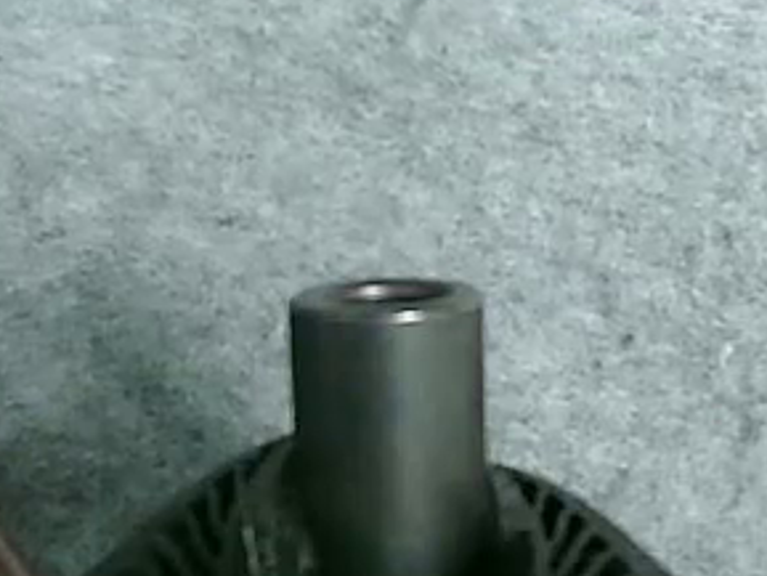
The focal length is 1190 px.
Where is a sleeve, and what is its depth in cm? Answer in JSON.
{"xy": [386, 394], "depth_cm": 11.1}
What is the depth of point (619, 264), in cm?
23.9
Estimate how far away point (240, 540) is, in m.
0.109
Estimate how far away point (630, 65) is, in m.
0.280
